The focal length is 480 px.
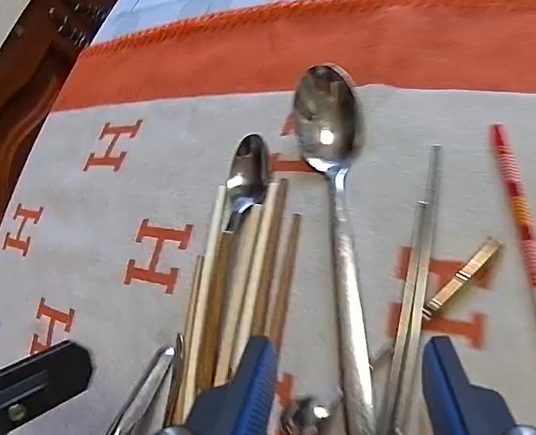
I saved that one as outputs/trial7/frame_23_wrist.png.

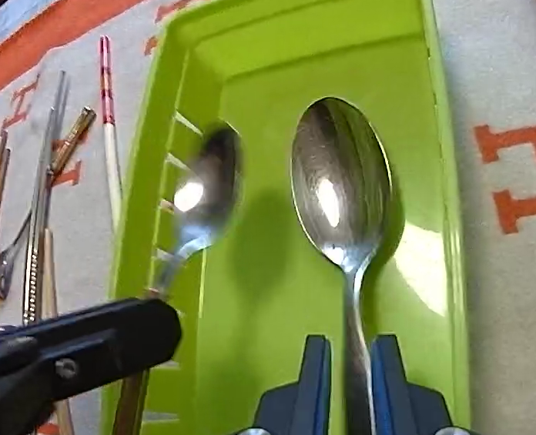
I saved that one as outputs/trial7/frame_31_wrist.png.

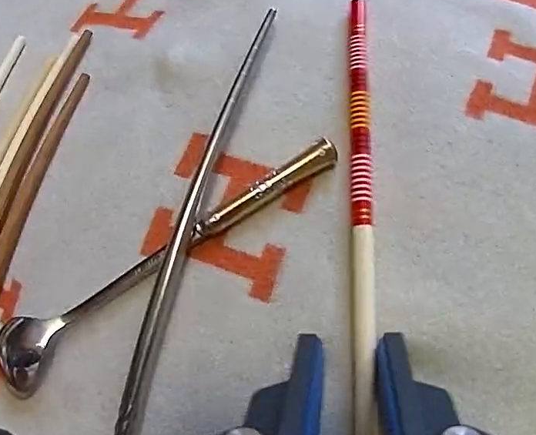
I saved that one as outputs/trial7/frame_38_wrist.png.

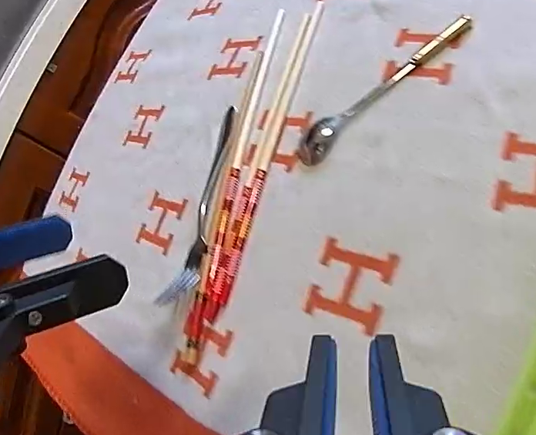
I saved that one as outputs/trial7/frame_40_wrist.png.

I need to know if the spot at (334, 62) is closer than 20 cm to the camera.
No.
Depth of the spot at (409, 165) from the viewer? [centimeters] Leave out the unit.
24.9
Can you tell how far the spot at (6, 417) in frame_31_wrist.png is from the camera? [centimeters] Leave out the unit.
6.9
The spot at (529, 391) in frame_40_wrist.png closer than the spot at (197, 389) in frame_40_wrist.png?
Yes.
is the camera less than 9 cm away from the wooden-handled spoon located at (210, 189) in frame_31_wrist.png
No.
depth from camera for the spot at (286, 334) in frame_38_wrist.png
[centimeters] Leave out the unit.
13.1
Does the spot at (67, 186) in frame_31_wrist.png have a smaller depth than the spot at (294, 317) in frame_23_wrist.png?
No.
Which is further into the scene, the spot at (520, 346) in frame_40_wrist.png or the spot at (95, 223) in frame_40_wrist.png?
spot at (95, 223) in frame_40_wrist.png
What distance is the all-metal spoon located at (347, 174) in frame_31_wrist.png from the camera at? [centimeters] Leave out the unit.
14.5
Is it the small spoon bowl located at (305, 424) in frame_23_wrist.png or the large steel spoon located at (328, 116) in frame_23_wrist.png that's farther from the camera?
large steel spoon
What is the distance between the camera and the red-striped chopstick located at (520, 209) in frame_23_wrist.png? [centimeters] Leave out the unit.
20.1
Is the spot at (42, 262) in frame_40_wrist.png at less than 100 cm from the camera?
Yes.
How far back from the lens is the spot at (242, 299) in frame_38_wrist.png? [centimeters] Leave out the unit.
13.7
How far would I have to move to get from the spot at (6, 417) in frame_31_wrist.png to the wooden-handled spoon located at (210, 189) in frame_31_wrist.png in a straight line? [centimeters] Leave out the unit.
9.5
